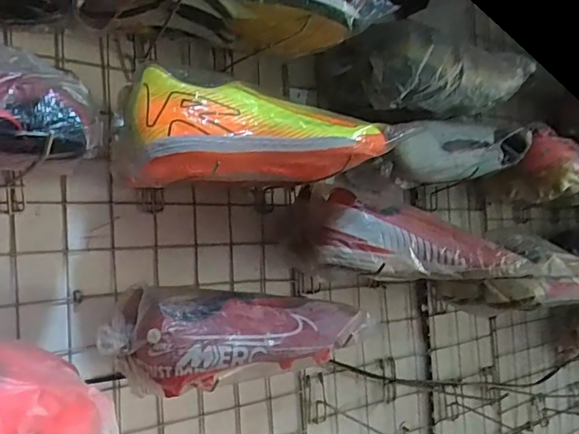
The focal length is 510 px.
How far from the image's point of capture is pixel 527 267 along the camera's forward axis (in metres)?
0.64

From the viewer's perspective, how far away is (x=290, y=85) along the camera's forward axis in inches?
28.53

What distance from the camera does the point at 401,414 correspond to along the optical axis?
802mm

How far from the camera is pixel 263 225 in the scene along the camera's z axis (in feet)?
2.24

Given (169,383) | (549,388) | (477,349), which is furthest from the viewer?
(549,388)

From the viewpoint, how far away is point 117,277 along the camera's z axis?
1.887ft

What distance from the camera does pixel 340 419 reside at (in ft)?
2.38

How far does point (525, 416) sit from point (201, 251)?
2.462ft

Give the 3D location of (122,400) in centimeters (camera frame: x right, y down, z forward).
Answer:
(-18.5, 20.4, 56.7)

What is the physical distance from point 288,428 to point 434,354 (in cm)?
30.0

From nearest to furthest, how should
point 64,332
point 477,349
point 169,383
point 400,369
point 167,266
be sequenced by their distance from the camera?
point 169,383 < point 64,332 < point 167,266 < point 400,369 < point 477,349

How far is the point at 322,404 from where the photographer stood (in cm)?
71.1

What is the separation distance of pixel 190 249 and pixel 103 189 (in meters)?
0.12

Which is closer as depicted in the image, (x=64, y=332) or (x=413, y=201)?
(x=64, y=332)

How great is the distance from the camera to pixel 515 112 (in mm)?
978

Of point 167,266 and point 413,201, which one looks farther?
point 413,201

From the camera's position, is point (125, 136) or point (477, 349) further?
point (477, 349)

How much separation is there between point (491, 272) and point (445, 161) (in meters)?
0.16

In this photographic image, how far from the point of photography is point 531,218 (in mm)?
1004

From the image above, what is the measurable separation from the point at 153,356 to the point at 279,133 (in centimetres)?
23.1

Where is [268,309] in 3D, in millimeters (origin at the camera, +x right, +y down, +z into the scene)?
(-21, 95, 521)

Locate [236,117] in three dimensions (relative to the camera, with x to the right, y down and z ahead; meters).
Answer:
(-0.047, -0.089, 0.455)

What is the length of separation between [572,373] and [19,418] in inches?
44.52
